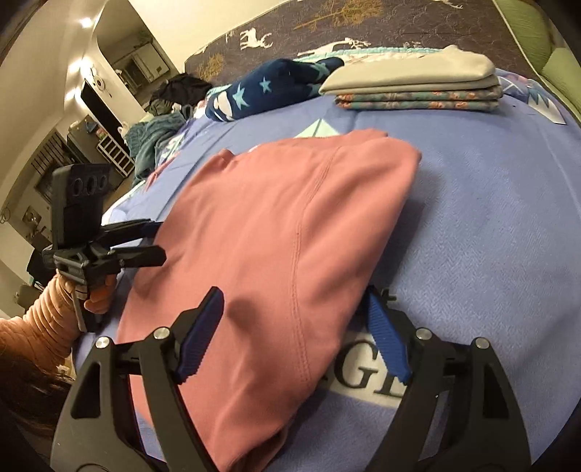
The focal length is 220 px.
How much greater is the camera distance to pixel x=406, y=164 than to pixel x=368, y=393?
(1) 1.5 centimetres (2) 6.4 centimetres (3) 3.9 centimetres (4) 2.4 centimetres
3
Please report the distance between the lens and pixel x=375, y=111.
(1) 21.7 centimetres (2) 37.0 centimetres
1
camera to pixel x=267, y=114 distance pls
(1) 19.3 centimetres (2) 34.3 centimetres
2
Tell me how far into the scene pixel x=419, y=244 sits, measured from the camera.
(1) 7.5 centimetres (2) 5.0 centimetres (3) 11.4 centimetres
3
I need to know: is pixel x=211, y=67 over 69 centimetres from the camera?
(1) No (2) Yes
2
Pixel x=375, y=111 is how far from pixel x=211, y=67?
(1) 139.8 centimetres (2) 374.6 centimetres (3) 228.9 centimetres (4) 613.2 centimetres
1
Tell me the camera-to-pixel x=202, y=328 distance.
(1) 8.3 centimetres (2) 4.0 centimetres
1
